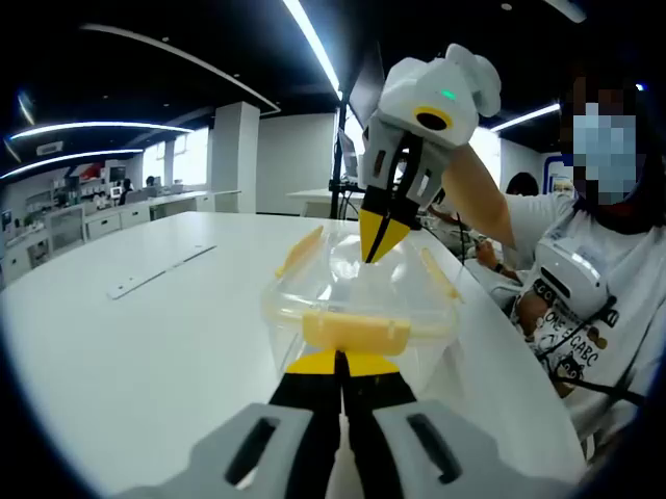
the point at x=494, y=359 depth from viewpoint: 0.17 metres.
the point at x=210, y=411 depth from viewpoint: 0.11 metres.
less depth (the point at x=208, y=415 vs the point at x=229, y=308): The point at x=208, y=415.
the point at x=212, y=208 or the point at x=518, y=233 in front: The point at x=518, y=233.
